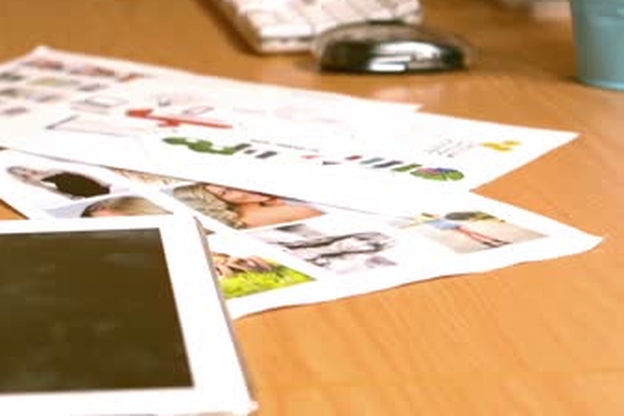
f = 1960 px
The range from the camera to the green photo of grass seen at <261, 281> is 954mm.
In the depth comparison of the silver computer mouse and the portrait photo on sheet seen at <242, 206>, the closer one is the portrait photo on sheet.
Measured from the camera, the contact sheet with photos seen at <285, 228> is 1018mm away.
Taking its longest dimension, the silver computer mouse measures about 105mm.
